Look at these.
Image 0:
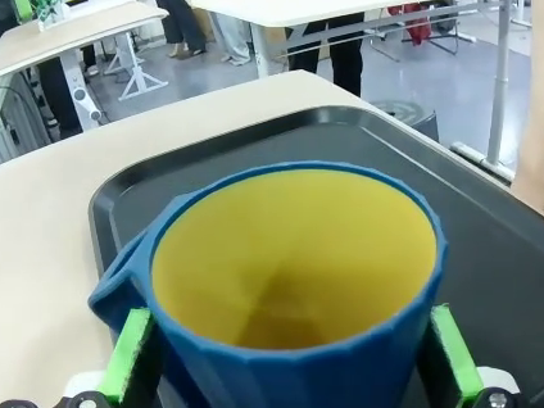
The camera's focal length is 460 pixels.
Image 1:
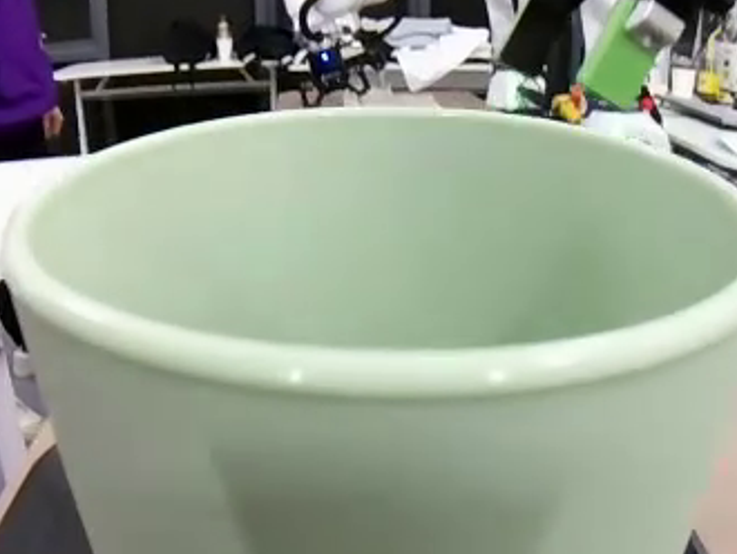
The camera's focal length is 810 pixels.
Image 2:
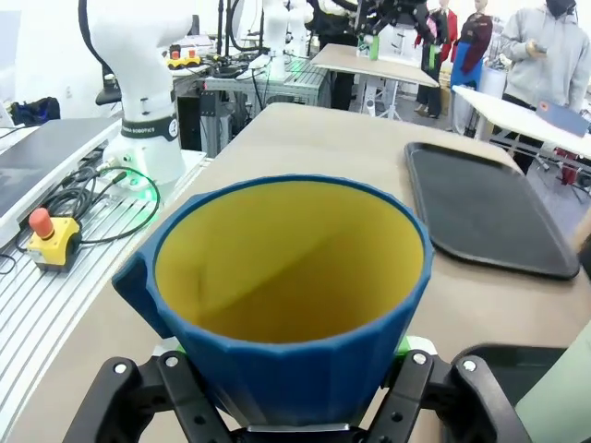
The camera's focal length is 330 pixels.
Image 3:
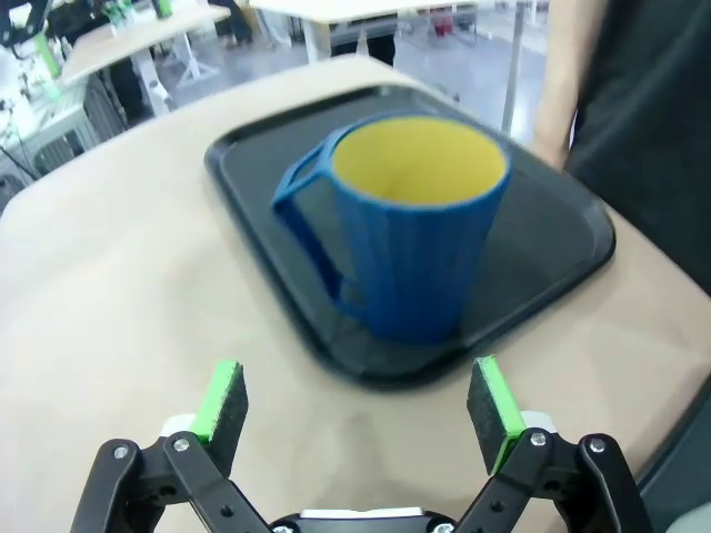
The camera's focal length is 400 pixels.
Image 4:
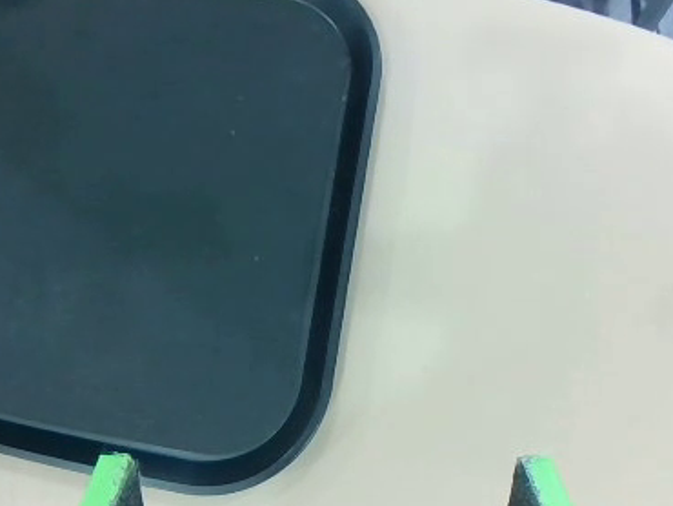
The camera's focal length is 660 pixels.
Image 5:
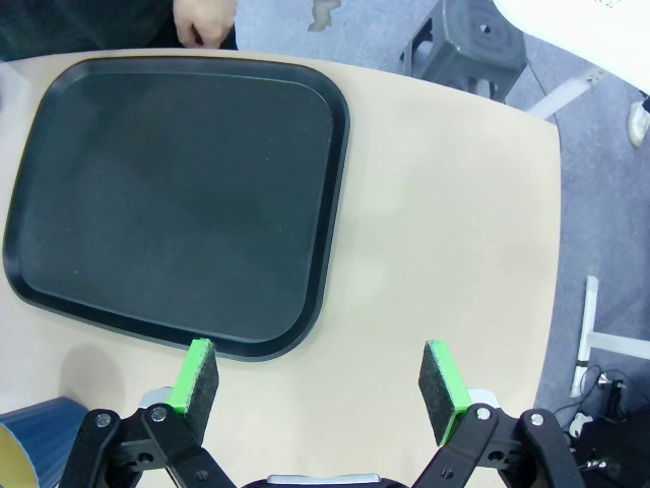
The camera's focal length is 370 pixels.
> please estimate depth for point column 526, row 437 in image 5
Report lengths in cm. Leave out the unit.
7.7
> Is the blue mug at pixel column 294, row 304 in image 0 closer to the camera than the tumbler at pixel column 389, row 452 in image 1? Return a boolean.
false
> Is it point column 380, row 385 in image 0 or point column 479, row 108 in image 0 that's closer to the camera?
point column 380, row 385 in image 0
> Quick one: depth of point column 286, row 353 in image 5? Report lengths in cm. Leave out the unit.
29.3
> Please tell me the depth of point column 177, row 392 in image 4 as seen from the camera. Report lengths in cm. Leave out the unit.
30.0
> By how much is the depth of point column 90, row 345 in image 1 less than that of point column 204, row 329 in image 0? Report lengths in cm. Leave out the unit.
7.2
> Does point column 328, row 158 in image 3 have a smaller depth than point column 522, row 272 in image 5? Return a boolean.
true
